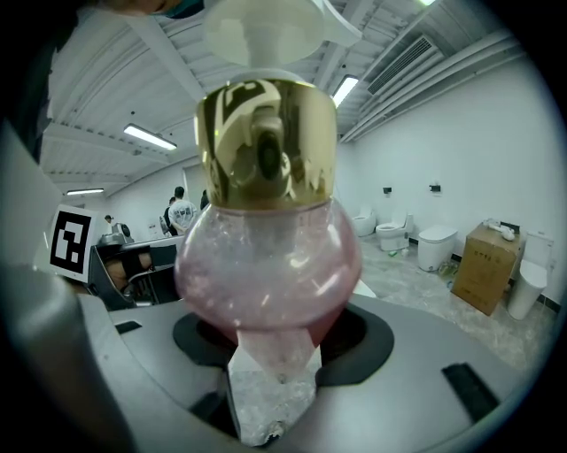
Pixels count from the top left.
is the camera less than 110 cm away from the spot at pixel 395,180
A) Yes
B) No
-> B)
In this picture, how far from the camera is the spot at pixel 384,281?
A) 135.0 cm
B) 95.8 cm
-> A)
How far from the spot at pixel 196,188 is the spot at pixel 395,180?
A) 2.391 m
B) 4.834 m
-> B)
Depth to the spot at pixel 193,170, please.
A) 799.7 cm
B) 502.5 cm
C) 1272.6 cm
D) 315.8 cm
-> D)
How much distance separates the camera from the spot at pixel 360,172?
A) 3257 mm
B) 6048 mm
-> A)
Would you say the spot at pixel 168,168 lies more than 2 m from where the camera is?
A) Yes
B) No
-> A)
